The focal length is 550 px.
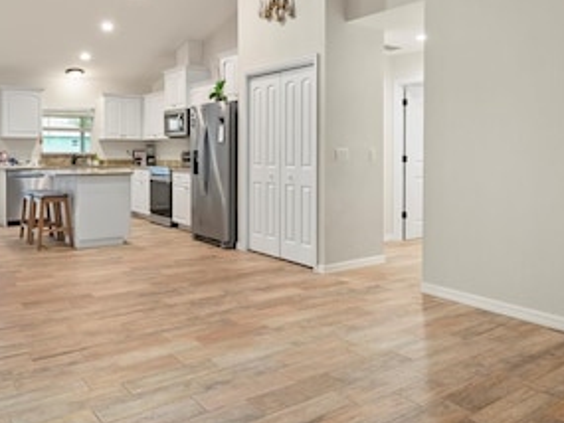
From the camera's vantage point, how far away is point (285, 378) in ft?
9.13

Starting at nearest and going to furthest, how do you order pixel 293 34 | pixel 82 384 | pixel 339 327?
1. pixel 82 384
2. pixel 339 327
3. pixel 293 34

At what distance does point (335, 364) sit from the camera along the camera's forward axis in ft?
9.67

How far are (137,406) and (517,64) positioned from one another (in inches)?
121

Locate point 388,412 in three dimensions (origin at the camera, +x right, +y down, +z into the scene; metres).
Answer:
(0.45, 0.83, 2.45)

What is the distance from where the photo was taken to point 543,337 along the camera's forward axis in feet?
11.2

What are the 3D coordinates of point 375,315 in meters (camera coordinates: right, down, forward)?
(0.62, 0.67, 3.78)

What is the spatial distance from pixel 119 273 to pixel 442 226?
9.28ft

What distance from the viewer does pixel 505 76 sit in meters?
3.66

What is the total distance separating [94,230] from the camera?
6354 millimetres

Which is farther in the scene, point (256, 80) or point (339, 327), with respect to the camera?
point (256, 80)

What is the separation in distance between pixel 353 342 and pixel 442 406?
32.1 inches

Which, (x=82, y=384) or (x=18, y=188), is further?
(x=18, y=188)

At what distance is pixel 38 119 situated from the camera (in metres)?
8.70

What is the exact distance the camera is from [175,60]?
905cm

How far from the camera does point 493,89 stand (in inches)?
147

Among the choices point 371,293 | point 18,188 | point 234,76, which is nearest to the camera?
point 371,293

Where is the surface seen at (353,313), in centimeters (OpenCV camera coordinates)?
(48, 67, 383)

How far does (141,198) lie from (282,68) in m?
4.68

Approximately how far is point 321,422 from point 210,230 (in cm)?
431

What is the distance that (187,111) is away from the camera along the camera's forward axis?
314 inches

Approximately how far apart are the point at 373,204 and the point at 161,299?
222 centimetres
